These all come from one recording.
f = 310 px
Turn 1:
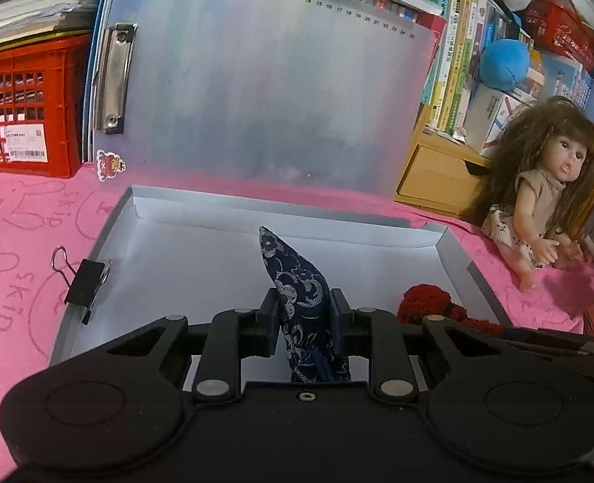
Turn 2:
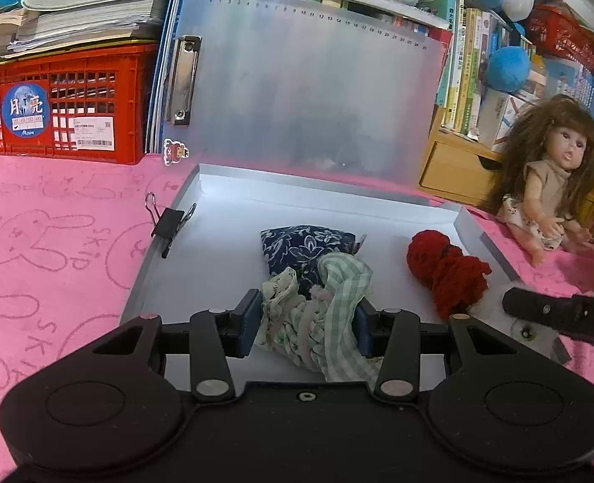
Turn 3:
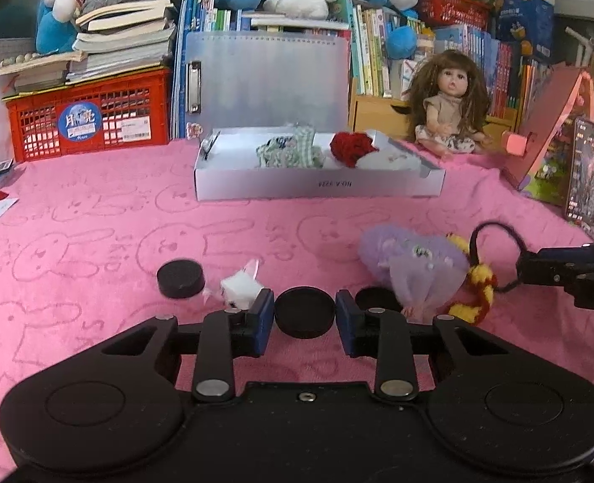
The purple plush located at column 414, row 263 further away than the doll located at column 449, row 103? No.
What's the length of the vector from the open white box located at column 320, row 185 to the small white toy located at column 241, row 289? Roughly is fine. 18 centimeters.
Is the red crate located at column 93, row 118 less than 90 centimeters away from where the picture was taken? Yes.
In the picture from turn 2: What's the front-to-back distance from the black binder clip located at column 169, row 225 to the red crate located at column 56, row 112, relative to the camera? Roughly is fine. 8 centimeters.
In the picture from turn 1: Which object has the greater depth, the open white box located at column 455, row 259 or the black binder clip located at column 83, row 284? The open white box.
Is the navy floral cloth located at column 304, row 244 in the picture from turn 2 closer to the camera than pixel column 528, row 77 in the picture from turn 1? Yes.
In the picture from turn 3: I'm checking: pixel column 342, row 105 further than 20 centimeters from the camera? Yes.
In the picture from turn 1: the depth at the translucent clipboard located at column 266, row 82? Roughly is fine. 26 centimeters.
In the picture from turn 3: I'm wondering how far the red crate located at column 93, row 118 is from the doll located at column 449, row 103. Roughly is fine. 70 centimeters.
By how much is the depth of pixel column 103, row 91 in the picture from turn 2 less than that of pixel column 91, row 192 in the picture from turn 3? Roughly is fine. 5 centimeters.
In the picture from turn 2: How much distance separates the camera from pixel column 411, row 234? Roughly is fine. 30 centimeters.
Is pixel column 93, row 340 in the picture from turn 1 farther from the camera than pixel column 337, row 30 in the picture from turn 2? No.
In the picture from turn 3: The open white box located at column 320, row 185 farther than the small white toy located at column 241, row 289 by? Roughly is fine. 15 centimeters.
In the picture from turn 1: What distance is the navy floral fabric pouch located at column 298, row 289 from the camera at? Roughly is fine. 14 centimeters.
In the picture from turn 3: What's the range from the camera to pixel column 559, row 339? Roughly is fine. 16 centimeters.
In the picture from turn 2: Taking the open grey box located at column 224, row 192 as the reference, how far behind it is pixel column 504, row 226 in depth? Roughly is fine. 9 centimeters.
